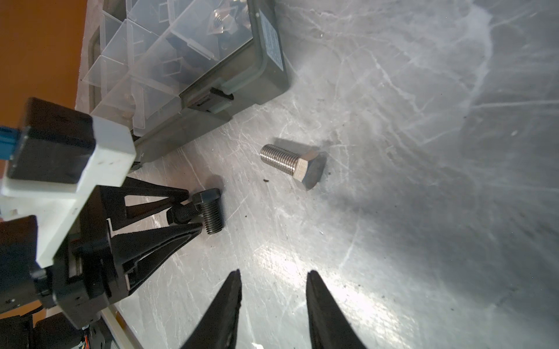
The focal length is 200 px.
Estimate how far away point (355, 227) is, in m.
0.13
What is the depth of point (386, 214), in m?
0.12
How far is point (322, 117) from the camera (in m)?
0.15
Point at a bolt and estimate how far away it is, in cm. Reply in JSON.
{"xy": [305, 166], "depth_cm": 12.9}
